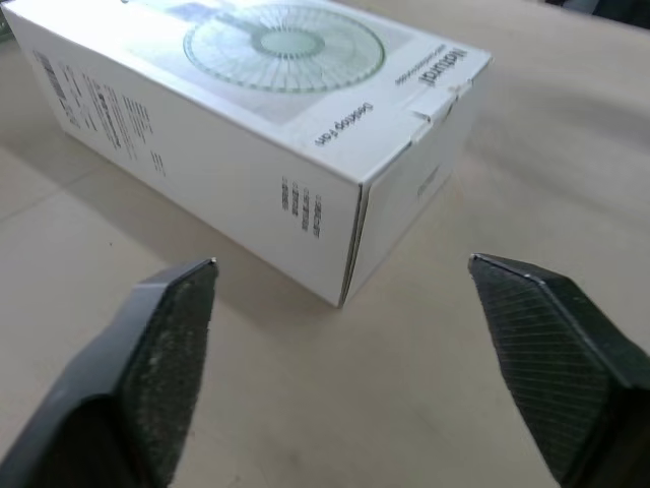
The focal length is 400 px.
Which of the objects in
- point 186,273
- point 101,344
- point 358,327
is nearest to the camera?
point 101,344

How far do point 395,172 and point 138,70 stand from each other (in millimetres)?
144

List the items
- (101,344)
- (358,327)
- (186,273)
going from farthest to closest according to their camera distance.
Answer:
(358,327) → (186,273) → (101,344)

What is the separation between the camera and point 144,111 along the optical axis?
228mm

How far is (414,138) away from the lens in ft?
0.66

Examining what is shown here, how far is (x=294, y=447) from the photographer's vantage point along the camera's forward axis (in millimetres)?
180

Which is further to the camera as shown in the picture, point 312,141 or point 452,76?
point 452,76

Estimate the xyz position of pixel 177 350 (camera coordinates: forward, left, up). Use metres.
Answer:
(0.071, 0.027, -0.020)

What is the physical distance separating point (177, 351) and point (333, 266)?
0.15 m

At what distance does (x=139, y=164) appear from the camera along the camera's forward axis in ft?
0.92

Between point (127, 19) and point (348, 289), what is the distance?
0.696 feet

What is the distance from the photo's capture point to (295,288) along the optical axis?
252mm

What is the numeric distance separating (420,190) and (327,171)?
110 mm

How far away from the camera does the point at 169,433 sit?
0.218 feet

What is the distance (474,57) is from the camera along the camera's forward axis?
25.5 centimetres

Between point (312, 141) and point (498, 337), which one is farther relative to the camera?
point (312, 141)

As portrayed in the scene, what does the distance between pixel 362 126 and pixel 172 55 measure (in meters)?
0.11

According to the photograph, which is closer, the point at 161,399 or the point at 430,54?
the point at 161,399

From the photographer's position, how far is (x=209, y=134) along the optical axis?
0.20 m

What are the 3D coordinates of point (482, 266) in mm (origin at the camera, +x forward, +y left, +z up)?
(99, -39, -6)

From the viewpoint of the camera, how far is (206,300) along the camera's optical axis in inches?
3.58

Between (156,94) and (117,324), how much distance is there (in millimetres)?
180

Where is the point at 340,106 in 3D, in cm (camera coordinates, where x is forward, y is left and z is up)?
(20.5, -0.8, 6.9)
